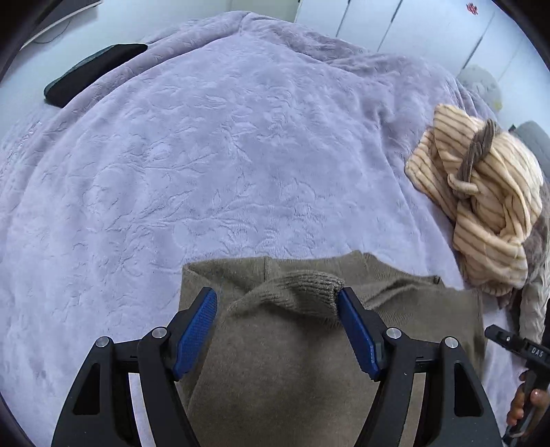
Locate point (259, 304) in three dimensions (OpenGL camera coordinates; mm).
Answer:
(-12, -53, -156)

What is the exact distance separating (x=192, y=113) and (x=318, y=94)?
9.66 inches

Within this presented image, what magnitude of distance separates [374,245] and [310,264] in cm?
9.5

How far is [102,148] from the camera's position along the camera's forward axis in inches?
8.27

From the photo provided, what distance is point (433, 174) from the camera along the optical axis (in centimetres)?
28.0

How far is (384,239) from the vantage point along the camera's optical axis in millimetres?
239

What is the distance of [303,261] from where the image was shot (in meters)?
0.193

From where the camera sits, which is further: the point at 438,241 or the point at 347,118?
the point at 347,118

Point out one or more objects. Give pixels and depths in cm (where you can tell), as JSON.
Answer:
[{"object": "lilac bedspread", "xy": [206, 165], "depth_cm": 23.1}, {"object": "olive-brown knitted sweater", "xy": [292, 361], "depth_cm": 14.3}, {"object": "ribbed cuff", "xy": [309, 292]}]

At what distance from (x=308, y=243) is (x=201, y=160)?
157 mm

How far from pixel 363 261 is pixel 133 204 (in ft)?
0.831

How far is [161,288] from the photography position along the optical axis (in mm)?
175

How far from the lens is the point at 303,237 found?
21.8 centimetres

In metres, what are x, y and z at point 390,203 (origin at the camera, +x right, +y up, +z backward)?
(0.163, 0.045, -0.265)

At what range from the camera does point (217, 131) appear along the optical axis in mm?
256

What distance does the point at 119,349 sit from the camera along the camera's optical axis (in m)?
0.062

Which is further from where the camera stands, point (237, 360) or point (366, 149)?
point (366, 149)
